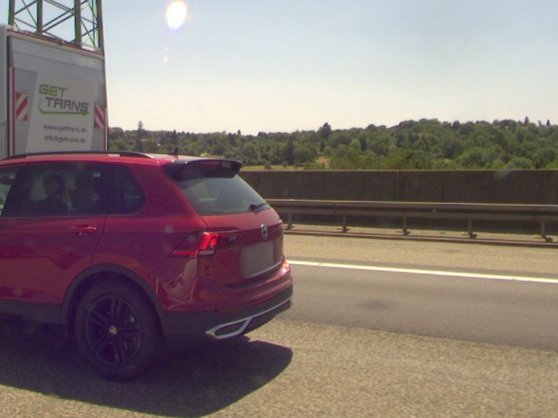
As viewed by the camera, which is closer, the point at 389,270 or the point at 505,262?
the point at 389,270

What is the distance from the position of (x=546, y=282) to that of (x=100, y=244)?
740cm

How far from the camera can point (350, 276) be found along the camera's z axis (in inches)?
386

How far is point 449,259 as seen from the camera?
39.8 ft

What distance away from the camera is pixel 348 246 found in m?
13.8

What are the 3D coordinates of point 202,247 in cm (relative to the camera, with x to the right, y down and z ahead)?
(-52, 25, 445)

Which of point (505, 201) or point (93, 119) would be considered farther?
point (505, 201)

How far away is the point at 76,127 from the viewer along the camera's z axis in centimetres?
1093

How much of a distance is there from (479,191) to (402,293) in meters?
7.80

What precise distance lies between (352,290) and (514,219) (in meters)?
6.85

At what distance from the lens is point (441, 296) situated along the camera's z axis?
8475 millimetres

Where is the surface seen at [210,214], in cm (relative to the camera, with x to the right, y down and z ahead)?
(-47, 3, 445)

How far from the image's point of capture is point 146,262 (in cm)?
449

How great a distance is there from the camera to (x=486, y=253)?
13109mm

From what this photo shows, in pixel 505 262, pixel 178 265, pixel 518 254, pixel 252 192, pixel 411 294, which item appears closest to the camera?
pixel 178 265

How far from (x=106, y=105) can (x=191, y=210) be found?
7.79 m

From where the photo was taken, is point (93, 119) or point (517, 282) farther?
point (93, 119)

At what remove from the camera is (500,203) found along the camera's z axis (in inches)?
615

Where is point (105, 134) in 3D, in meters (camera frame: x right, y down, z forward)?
(-3.17, -1.30, 11.68)

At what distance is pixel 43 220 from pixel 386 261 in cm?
757

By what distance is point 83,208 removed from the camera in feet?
16.0

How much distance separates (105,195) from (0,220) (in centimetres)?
100

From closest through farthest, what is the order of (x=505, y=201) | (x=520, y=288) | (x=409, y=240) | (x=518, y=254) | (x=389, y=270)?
(x=520, y=288), (x=389, y=270), (x=518, y=254), (x=409, y=240), (x=505, y=201)
